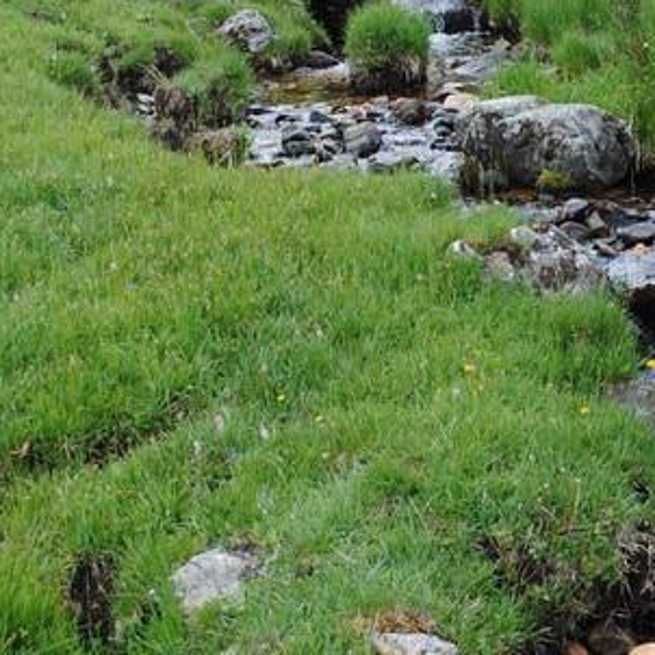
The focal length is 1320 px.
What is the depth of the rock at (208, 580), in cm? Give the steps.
Edges: (172, 589), (257, 563)
True size: about 32.4 cm
Size in pixels = sqrt((257 - 172)^2 + (589 - 563)^2) = 89 px
Depth = focal length * true size / size in pixels = 1320 * 32.4 / 89 = 480.5 cm
